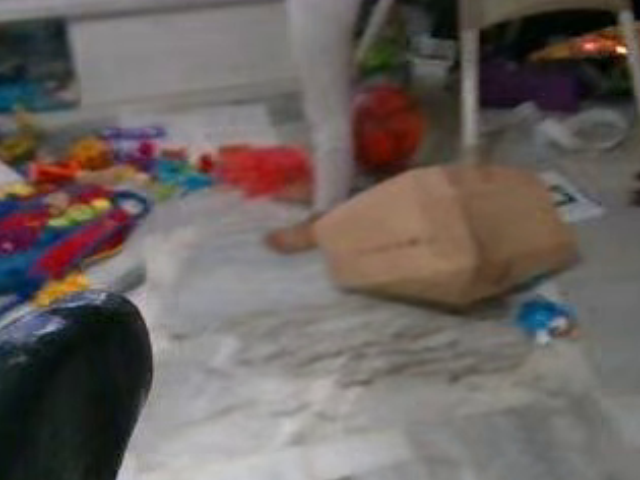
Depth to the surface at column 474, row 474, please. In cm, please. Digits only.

115

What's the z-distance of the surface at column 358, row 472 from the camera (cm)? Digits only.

115

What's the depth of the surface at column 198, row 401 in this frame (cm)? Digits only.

128

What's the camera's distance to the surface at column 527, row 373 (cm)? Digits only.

132

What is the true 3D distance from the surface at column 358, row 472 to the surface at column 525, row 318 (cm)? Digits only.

45

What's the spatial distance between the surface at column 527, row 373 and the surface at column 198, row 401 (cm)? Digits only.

52

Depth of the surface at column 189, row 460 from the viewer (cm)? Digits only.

118

